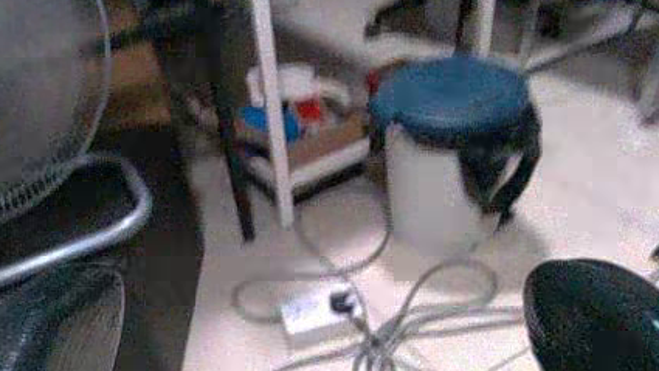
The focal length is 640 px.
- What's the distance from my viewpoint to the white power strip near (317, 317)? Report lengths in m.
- 1.037m.
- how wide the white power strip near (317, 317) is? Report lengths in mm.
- 85mm.
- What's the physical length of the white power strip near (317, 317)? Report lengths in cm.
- 13.4cm.
